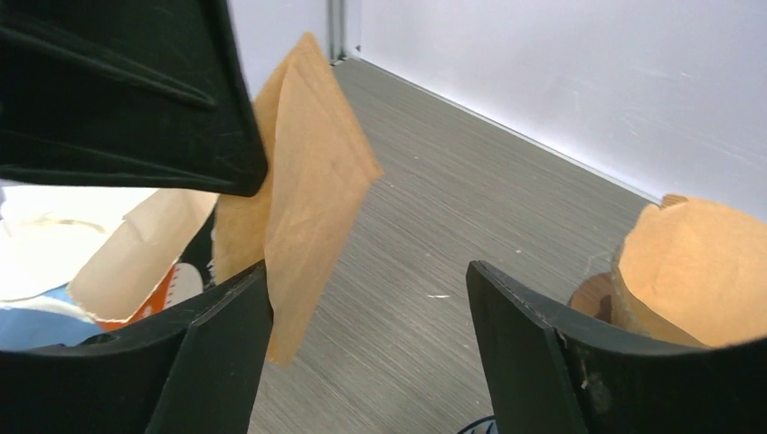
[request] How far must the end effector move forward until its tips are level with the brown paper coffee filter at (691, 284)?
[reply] Roughly 0.044 m.
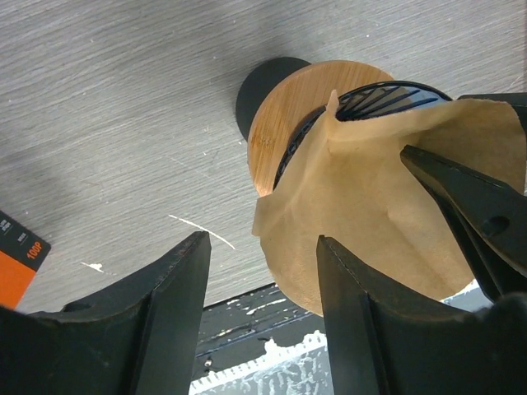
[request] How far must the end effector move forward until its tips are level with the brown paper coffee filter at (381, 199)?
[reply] Roughly 0.026 m.
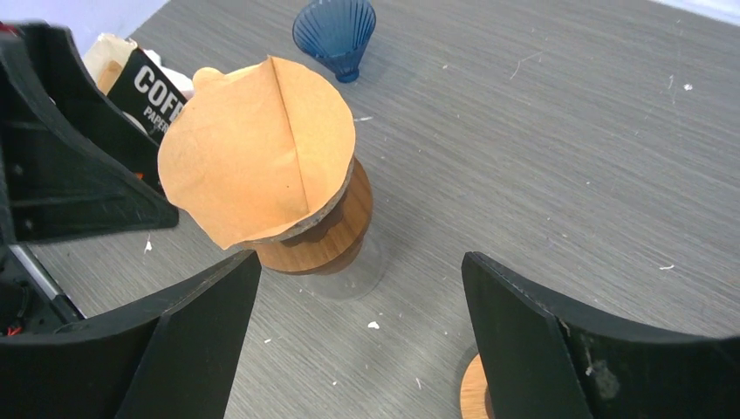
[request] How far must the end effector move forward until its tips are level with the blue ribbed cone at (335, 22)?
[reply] Roughly 0.368 m.
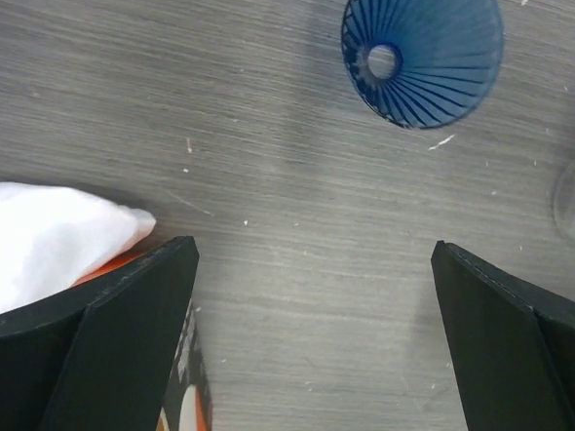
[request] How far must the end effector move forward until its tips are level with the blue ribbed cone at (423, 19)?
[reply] Roughly 0.157 m.
